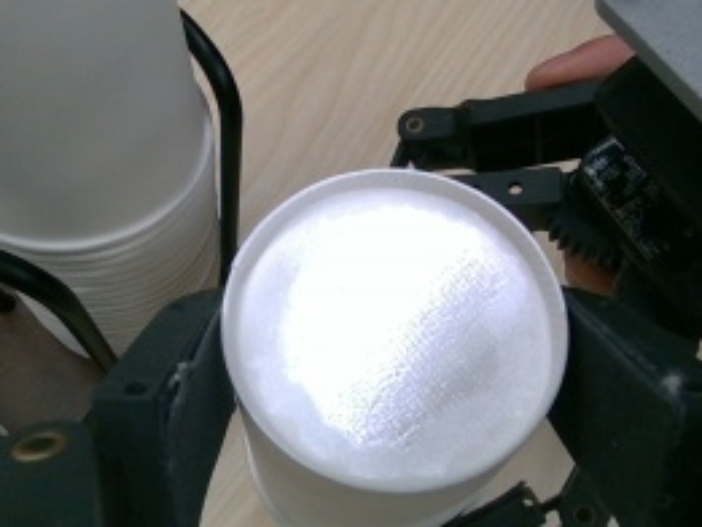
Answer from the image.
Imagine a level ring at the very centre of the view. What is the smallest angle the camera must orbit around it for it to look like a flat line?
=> 61°
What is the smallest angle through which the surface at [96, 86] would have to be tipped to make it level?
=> 84°
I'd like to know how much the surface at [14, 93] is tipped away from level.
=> 82°
